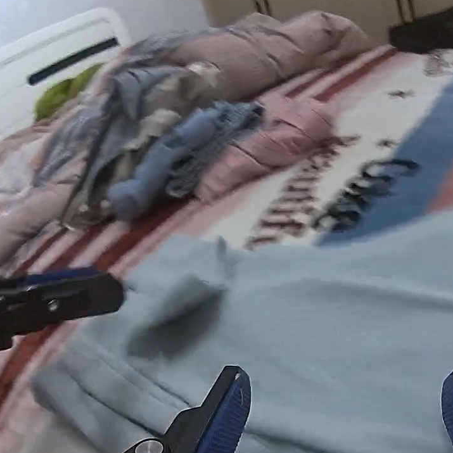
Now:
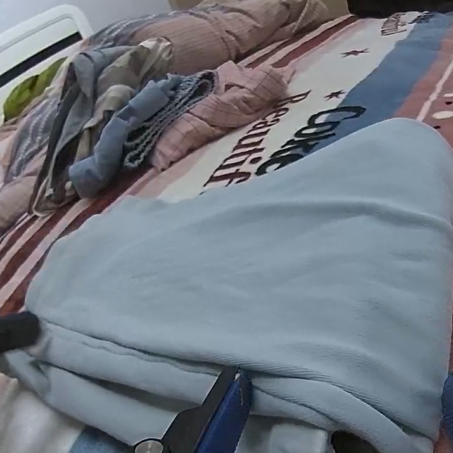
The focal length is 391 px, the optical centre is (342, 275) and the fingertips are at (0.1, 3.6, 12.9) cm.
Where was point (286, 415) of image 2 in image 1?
out of view
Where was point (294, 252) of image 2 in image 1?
[376, 339]
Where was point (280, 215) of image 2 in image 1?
[360, 297]
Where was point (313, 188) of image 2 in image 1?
[394, 274]
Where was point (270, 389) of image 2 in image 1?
out of view
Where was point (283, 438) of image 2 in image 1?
out of view
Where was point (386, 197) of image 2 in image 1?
out of view
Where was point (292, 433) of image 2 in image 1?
out of view
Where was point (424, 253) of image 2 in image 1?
out of view
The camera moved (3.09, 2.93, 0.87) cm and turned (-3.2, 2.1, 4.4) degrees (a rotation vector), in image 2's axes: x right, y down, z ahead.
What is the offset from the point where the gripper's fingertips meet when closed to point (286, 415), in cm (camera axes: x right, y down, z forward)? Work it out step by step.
Match in image 1: out of view, so can't triangulate
Depth ≈ 11.2 cm
Right of the camera ≈ -1.7 cm
Down from the camera ≈ 4.2 cm
Offset = (right, down, depth) - fingertips = (-1.7, 4.2, 11.2) - (0.1, 3.6, 12.9) = (-1.8, 0.6, -1.7) cm
Between the fingers? yes
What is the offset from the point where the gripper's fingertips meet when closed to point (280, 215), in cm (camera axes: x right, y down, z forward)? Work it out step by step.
Match in image 1: (360, 297)
Lens distortion: small
Without the rotation = (360, 297) rotated by (3.2, -2.1, -4.4) degrees = (346, 274)
Shift in x = 346 - 280 = 66 px
Pixels from centre = 346 - 342 = 4 px
Depth = (focal length * move right - pixels from centre * move ahead) / shift = (391 * 3.09 - 4 * 0.87) / 66 = (1208.19 - 3.48) / 66 = 1204.71 / 66 = 18.3 cm
Right of the camera = (x - centre x) * depth / focal length = (280 - 342) * 18.3 / 391 = -2.9 cm
Down from the camera = (y - centre y) * depth / focal length = (215 - 275) * 18.3 / 391 = -2.8 cm
Offset = (right, down, depth) - fingertips = (-2.9, -2.8, 18.3) - (0.1, 3.6, 12.9) = (-3.0, -6.4, 5.4) cm
Between the fingers? no
